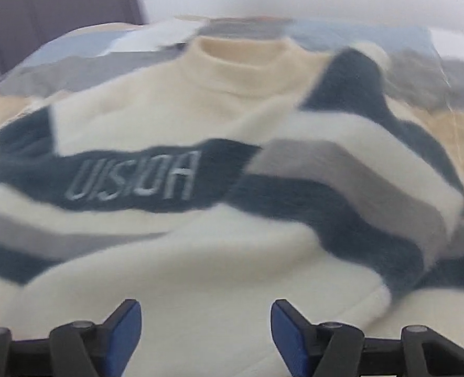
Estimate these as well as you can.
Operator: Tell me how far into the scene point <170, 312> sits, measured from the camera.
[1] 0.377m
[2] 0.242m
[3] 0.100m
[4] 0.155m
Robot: 2
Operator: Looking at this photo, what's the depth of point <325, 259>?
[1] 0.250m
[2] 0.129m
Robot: 1
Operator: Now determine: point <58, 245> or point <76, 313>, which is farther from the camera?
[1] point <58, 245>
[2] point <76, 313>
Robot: 1
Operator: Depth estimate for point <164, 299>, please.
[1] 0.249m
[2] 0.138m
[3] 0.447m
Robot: 1
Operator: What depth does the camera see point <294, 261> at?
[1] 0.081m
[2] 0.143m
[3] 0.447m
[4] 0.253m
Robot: 4
